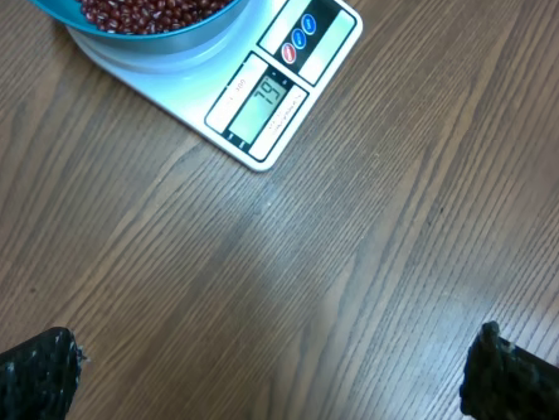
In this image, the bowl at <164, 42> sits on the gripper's left.
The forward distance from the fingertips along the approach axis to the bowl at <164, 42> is 7.4 inches.
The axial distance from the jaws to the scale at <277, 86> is 10.0 inches.
